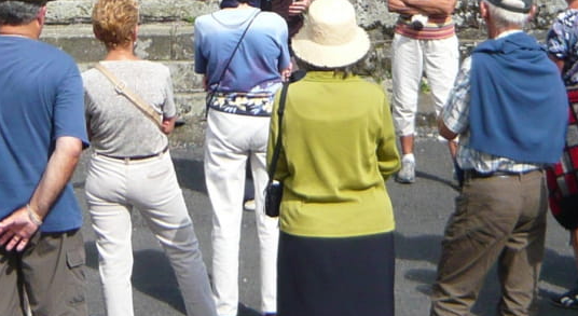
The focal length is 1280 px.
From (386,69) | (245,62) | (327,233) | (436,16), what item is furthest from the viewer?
(386,69)

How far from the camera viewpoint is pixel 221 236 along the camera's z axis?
5.61m

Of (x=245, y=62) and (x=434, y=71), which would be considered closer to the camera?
(x=245, y=62)

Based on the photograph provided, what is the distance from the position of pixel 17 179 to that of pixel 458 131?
1.63 meters

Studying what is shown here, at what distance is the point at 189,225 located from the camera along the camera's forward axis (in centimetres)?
528

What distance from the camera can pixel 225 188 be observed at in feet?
18.5

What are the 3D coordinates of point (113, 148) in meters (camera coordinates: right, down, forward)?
(-0.69, -0.04, 5.02)

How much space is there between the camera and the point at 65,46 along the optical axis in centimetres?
922

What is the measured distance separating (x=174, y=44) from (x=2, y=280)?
5.14 m

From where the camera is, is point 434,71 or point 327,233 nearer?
point 327,233

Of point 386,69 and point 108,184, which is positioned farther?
point 386,69

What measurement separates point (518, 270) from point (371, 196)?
75cm

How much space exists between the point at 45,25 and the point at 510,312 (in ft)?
18.8

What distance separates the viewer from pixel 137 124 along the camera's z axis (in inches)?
196

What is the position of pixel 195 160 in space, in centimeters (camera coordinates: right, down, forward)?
(-62, 1, 855)

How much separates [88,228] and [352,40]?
3.16 metres

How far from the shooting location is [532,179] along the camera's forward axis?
4.76 m

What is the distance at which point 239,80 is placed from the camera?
5574 mm

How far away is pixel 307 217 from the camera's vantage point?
441 centimetres

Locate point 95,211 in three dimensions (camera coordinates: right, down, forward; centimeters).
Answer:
(-77, 21, 509)

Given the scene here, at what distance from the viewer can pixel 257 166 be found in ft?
18.7

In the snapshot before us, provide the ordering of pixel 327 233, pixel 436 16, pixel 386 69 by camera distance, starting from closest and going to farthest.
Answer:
pixel 327 233
pixel 436 16
pixel 386 69

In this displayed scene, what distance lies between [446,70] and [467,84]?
336 centimetres
